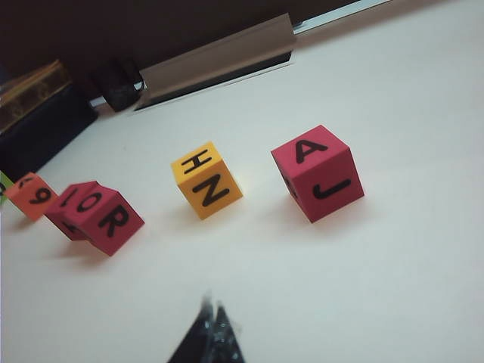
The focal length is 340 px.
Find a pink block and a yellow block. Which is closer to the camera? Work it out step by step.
Pink block: pixel (318, 172), depth: about 26.2 cm
Yellow block: pixel (206, 181), depth: about 33.2 cm
Depths: 26.2 < 33.2
Closer: pink block
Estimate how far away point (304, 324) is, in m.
0.220
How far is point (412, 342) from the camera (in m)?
0.187
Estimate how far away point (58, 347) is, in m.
0.297
